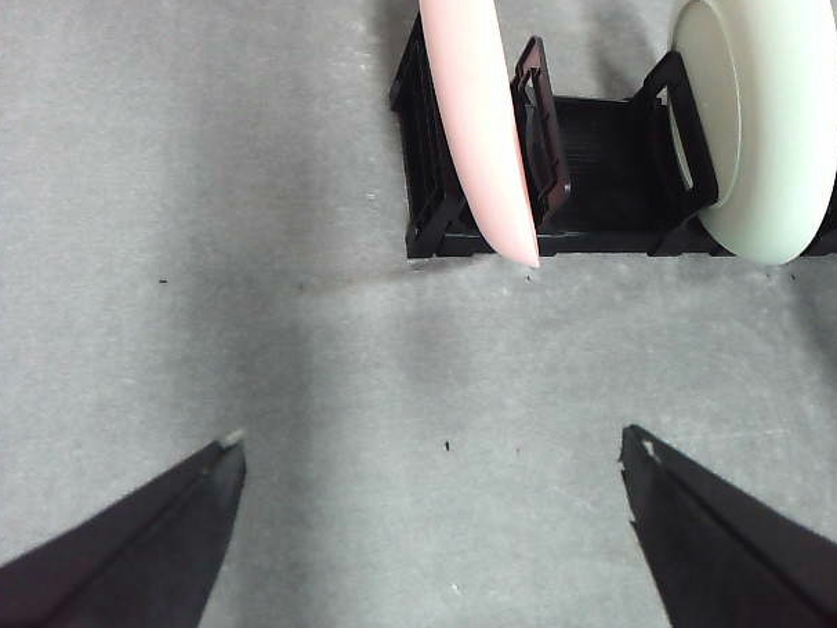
<question>How far should you strafe to line up with the white plate seen at (x=753, y=28)? Answer in a sentence.</question>
<answer>Centering the tool tip on the white plate seen at (x=753, y=28) calls for a sideways translation of 148 millimeters right.</answer>
<question>Along the direction of approach, how far does the white plate seen at (x=753, y=28) lie ahead of the tips? Answer in a sentence.</question>
<answer>The along-axis distance from the fingertips to the white plate seen at (x=753, y=28) works out to 215 millimeters.</answer>
